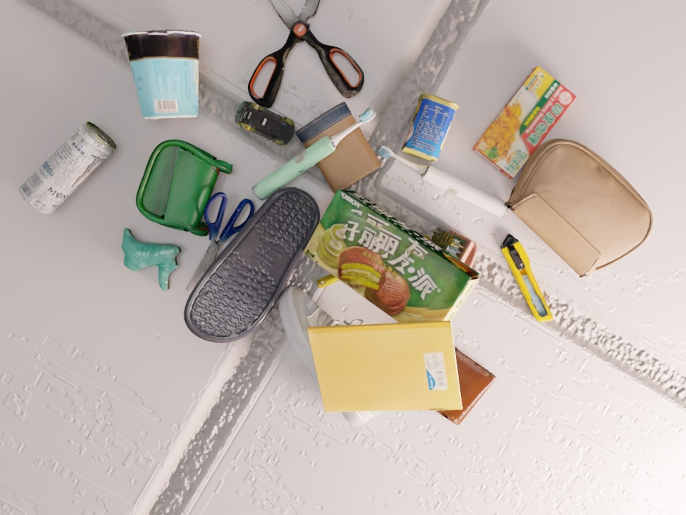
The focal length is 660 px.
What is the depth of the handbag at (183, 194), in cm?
98.8
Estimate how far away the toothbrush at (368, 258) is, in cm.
102.1
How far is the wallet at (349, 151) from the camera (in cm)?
100.0
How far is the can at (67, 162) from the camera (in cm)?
98.2
